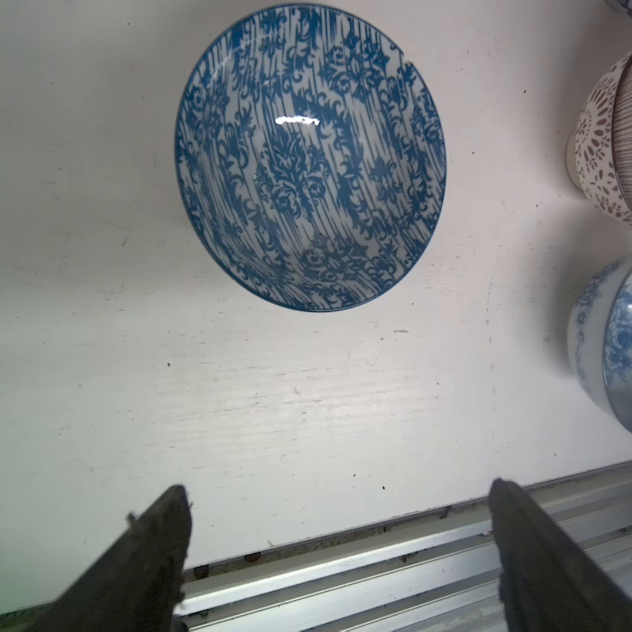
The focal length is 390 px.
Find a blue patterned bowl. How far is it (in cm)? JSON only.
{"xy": [312, 139], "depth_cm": 20.5}
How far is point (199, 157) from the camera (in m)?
0.16
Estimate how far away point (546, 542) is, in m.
0.07
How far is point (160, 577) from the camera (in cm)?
7.9
